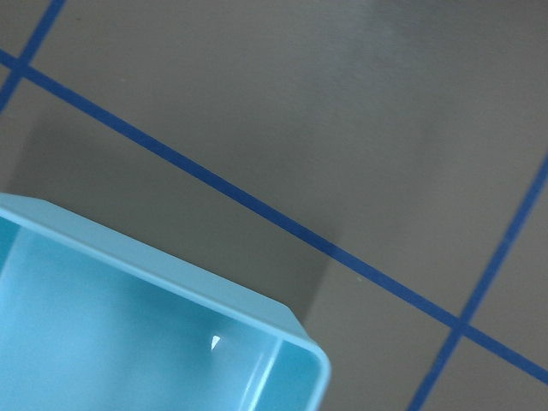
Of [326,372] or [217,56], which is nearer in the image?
[326,372]

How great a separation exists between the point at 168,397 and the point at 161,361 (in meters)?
0.029

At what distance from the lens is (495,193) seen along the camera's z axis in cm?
33.0

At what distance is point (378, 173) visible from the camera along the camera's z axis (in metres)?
0.326

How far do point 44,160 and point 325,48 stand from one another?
244 mm

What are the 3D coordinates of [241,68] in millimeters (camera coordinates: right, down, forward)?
(-27, -110, 321)

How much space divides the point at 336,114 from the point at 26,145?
25.0 cm

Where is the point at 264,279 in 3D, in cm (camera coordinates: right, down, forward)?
(-0.8, 6.2, 32.4)

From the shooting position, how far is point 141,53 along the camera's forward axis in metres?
0.317

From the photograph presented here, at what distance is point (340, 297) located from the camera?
0.326 metres

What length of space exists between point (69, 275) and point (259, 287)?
15.0 centimetres

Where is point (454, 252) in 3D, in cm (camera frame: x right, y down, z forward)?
(15.0, 4.0, 32.9)

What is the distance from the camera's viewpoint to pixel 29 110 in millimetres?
314

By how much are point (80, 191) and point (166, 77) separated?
114mm

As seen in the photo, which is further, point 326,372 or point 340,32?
point 340,32

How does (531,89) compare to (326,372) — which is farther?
(531,89)

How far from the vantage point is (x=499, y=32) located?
1.079ft

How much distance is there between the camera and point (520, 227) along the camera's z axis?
33.1 centimetres

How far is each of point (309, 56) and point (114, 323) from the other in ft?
0.873

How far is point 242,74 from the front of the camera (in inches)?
12.62

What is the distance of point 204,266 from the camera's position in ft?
1.056
